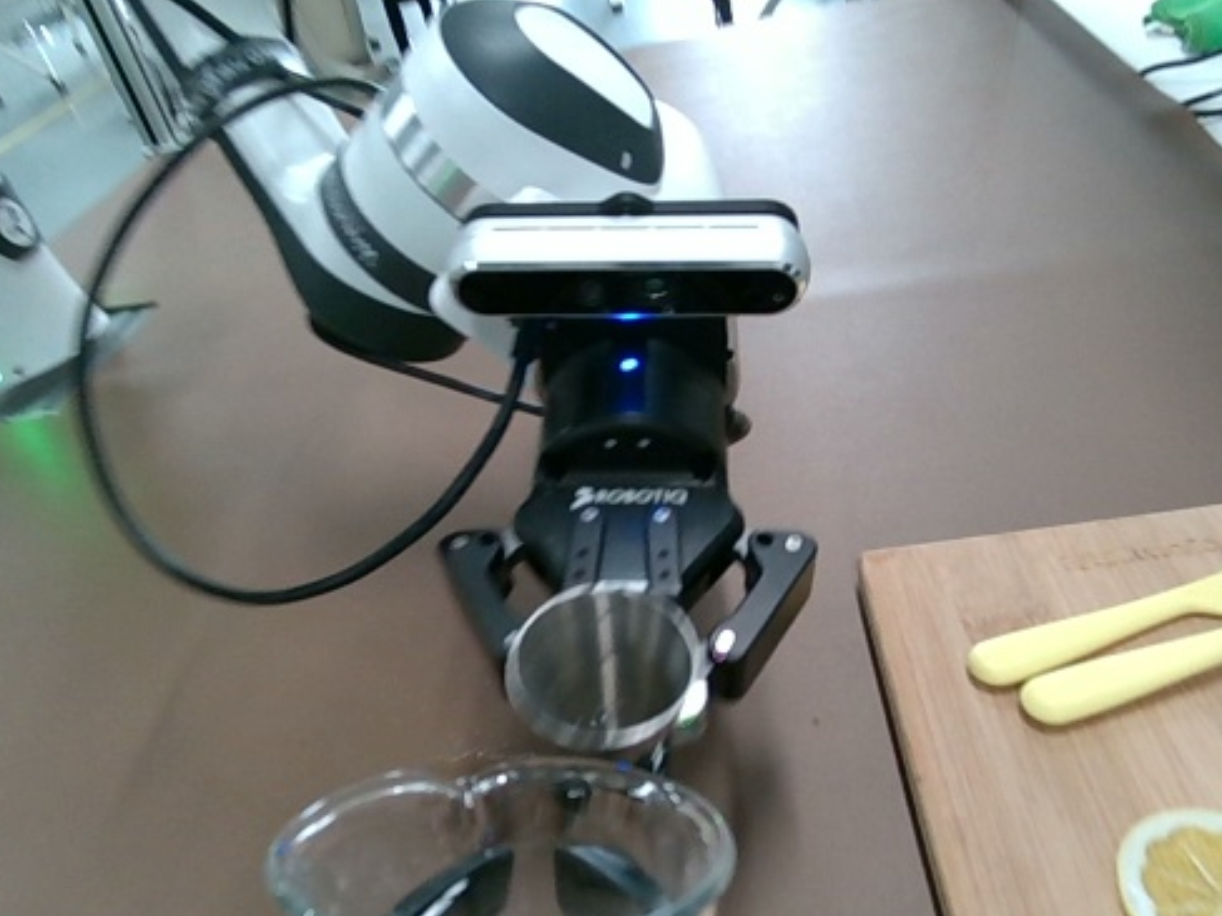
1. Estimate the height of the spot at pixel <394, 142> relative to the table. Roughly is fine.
0.22 m
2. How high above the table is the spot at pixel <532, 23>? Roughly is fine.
0.25 m
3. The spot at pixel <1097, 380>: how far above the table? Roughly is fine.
0.00 m
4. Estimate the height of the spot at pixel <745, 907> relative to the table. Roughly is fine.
0.00 m
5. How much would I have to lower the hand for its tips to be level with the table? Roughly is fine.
0.18 m
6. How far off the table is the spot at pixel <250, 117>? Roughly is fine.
0.23 m
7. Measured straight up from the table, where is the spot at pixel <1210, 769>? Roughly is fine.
0.02 m
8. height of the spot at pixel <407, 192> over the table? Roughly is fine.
0.21 m
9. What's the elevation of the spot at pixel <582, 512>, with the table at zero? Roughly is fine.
0.13 m
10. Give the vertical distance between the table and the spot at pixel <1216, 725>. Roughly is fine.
0.02 m
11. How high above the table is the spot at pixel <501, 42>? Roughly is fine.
0.25 m
